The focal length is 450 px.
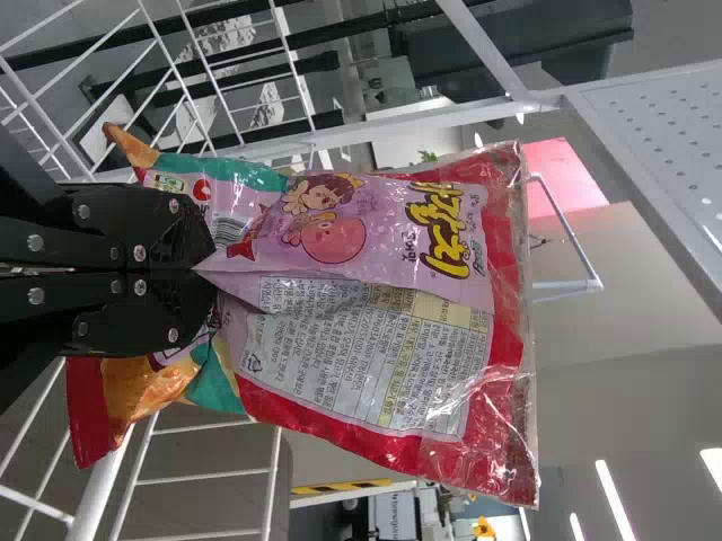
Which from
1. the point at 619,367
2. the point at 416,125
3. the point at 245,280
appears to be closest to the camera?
the point at 245,280

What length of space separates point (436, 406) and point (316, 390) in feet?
0.151

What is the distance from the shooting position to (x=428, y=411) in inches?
6.64

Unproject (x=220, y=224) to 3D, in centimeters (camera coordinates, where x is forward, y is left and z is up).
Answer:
(20.1, 6.6, 2.0)

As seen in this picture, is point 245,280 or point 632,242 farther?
point 632,242

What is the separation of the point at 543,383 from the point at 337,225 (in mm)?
1340

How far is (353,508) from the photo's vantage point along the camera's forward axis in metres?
3.956

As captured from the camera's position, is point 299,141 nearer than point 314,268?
No

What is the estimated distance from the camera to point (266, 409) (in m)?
0.177

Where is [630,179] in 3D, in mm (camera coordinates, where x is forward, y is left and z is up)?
(316, -189, 63)

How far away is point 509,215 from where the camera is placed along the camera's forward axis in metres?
0.211

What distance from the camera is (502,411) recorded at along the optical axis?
0.174 meters

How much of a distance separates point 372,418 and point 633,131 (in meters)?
0.327

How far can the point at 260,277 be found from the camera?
16.2cm

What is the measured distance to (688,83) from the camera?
38.6cm

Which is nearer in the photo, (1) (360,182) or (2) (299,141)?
(1) (360,182)

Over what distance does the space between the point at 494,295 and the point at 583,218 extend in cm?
169.9

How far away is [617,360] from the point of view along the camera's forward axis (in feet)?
4.173

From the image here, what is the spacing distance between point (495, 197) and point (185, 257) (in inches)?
5.55

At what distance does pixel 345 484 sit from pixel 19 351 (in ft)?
6.663

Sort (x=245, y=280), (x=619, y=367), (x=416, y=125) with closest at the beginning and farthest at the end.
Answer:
(x=245, y=280)
(x=416, y=125)
(x=619, y=367)

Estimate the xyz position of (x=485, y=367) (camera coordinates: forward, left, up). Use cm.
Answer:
(17.5, -4.7, -4.0)

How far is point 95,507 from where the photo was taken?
0.733 feet
